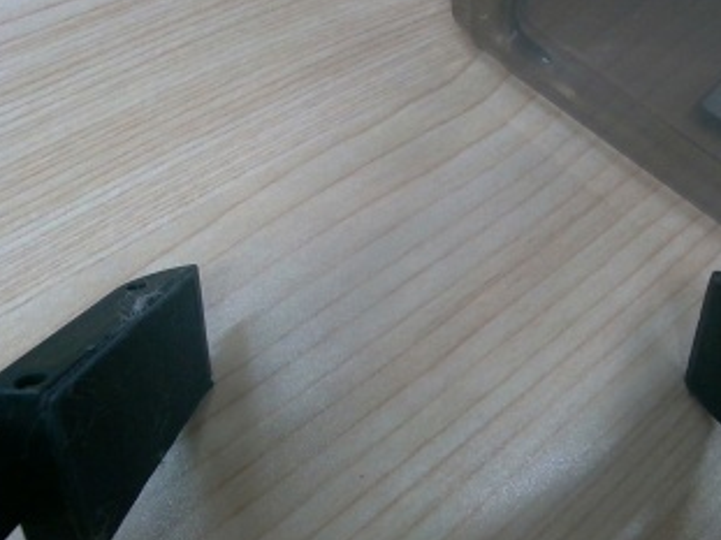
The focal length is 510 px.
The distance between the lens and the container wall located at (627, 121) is 11.9 centimetres.
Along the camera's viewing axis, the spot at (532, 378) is 9.4 centimetres out.
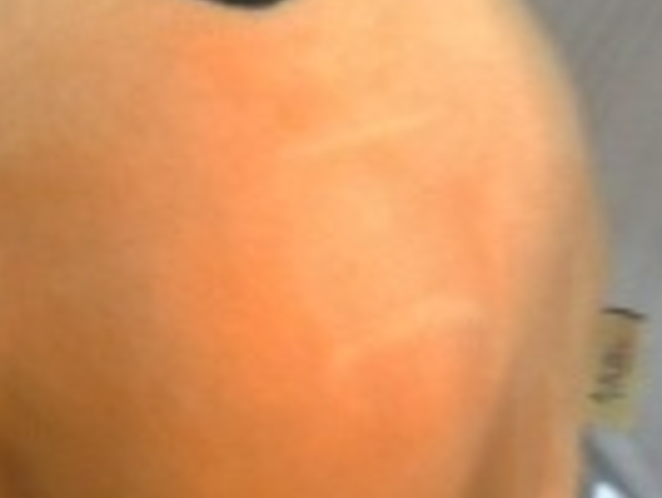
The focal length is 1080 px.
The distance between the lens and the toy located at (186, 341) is 11.2 centimetres.
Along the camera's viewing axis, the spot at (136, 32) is 12.3 centimetres out.
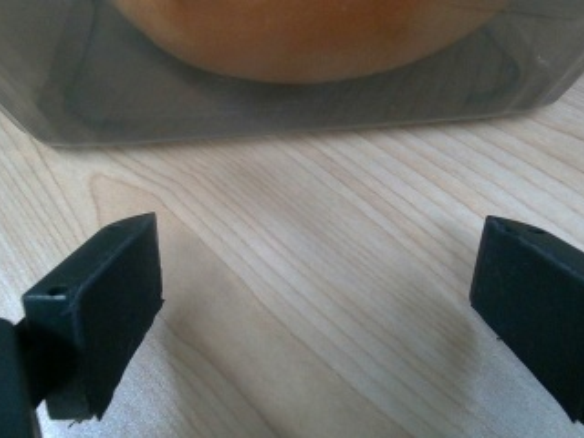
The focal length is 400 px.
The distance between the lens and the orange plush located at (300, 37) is 9.7 centimetres.
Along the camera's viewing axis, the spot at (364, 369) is 9.9 centimetres out.
